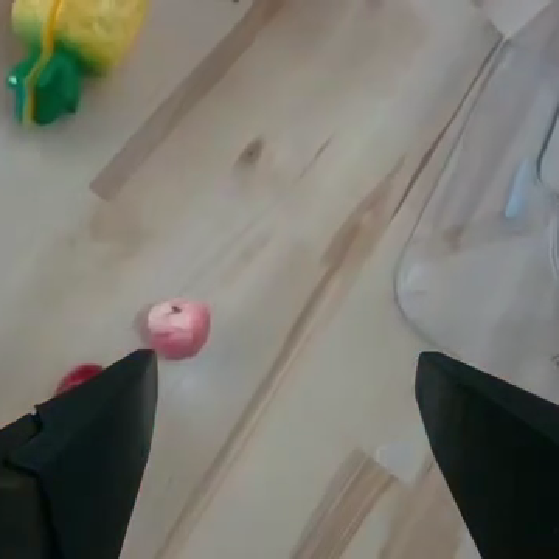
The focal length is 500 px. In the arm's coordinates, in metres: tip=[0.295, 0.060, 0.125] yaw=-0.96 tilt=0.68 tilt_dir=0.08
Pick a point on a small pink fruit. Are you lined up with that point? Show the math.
Small pink fruit: at (180, 325)
Spot straight below the gripper: (161, 384)
Gap right in the picture ≈ 0.003 m
Gap up in the picture ≈ 0.024 m
Picture right, in the arm's axes = (cos(yaw), sin(yaw)) = (cos(-0.96), sin(-0.96)) = (0.574, -0.819)
Picture up, in the arm's axes = (-sin(yaw), cos(yaw)) = (0.819, 0.574)
Move = gap right × picture right + gap up × picture up = 0.003 × (0.574, -0.819) + 0.024 × (0.819, 0.574) = (0.021, 0.011) m
Target = tip + move = (0.295, 0.060) + (0.021, 0.011) = (0.316, 0.071) m
Distance to move = √(0.021² + 0.011²) = 0.024 m
Lined up (within 0.02 m)? 0.024 ≥ 0.02, so no
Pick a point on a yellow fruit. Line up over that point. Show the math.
Yellow fruit: at (78, 31)
Spot straight below the gripper: (161, 384)
Gap right in the picture ≈ -0.047 m
Gap up in the picture ≈ 0.132 m
Picture right, in the arm's axes = (cos(yaw), sin(yaw)) = (cos(-0.96), sin(-0.96)) = (0.574, -0.819)
Picture up, in the arm's axes = (-sin(yaw), cos(yaw)) = (0.819, 0.574)
Move = gap right × picture right + gap up × picture up = -0.047 × (0.574, -0.819) + 0.132 × (0.819, 0.574) = (0.081, 0.114) m
Target = tip + move = (0.295, 0.060) + (0.081, 0.114) = (0.376, 0.174) m
Distance to move = √(0.081² + 0.114²) = 0.140 m
Already lined up (within 0.02 m)? 0.140 ≥ 0.02, so no
